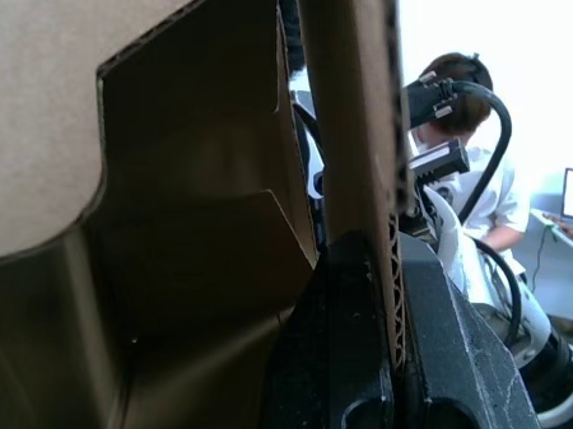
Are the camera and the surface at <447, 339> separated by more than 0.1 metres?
No.
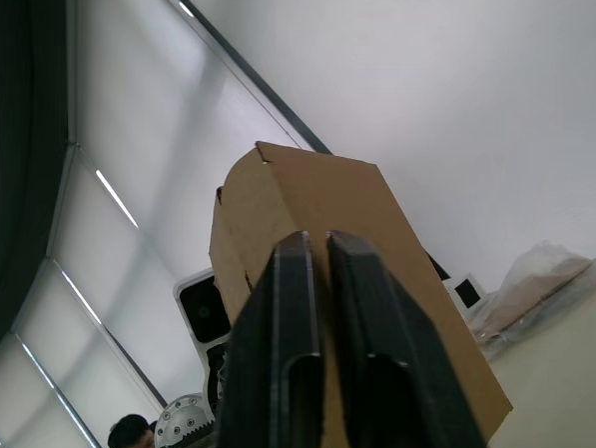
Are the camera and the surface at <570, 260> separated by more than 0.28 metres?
Yes.
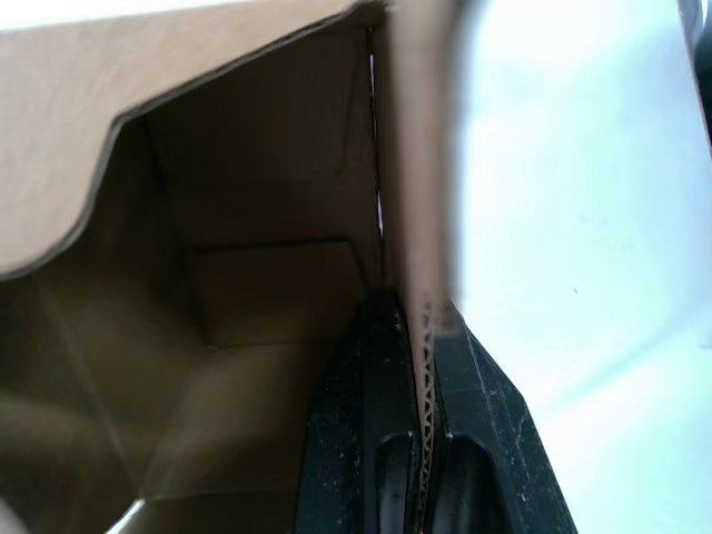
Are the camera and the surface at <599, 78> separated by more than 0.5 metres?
No.
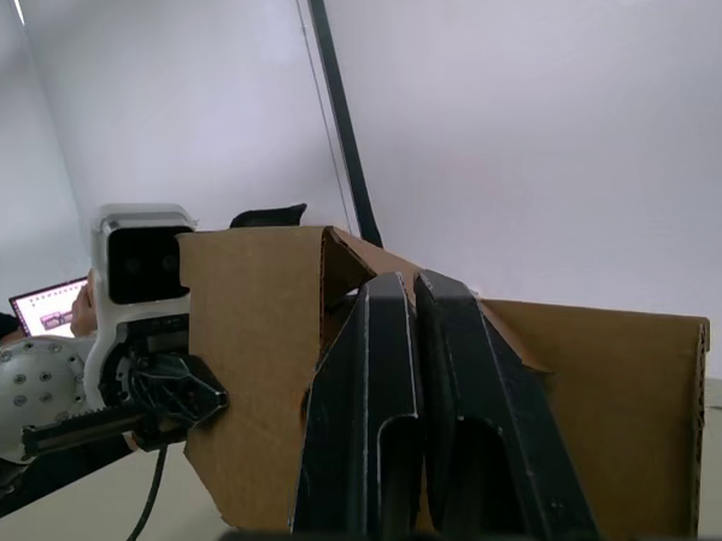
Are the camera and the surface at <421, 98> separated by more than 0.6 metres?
Yes.
